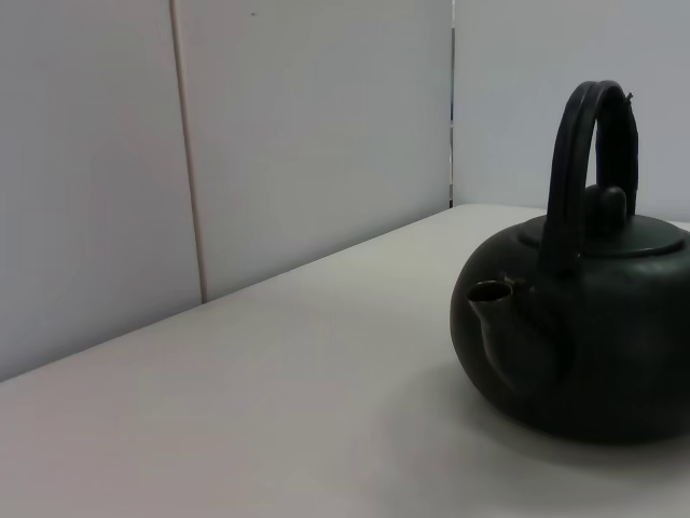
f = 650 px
Question: From which side should air be blown at the teapot to move it away from the photo's middle, right or left?
Answer: left

Question: Tearing strips off a print of this image starting at its top, which of the handle or the spout is torn away first?
Answer: the handle

